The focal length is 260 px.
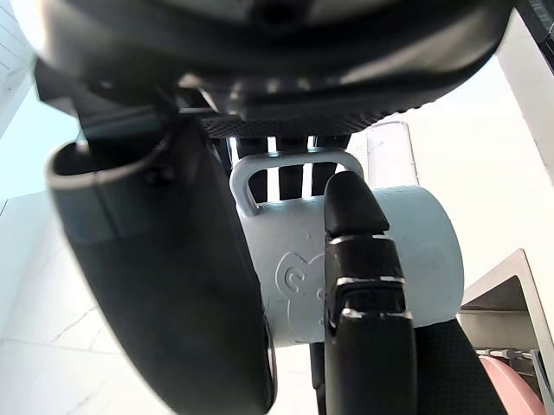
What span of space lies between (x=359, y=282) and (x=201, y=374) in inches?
1.79

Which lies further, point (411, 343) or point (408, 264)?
point (408, 264)

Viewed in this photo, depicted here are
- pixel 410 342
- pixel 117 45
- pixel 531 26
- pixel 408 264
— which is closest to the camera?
pixel 117 45

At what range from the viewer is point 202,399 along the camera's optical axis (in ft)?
0.207

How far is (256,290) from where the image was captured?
0.072m

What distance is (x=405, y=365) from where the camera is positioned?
65 mm

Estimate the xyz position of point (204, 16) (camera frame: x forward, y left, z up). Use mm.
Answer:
(41, 12, 31)

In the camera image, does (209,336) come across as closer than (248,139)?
Yes

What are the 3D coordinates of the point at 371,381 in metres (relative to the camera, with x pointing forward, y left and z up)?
(0.064, -0.023, -0.042)

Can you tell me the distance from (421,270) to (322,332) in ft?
0.143

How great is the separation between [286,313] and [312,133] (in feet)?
0.211

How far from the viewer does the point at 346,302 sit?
69mm

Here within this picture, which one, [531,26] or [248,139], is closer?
[248,139]

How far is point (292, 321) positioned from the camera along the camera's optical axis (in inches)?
3.78

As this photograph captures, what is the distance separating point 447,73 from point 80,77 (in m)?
0.071

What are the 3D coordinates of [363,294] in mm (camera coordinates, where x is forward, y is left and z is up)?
(70, -22, -22)

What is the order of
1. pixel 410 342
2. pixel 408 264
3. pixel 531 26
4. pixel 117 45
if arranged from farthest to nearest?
pixel 531 26, pixel 408 264, pixel 410 342, pixel 117 45

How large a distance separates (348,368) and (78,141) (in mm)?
78

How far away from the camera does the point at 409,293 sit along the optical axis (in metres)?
0.096

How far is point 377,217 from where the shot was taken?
3.26 inches

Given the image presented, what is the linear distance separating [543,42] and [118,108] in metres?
0.429

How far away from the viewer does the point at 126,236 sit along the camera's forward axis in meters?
0.050

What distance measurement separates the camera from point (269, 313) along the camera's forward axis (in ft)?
0.311
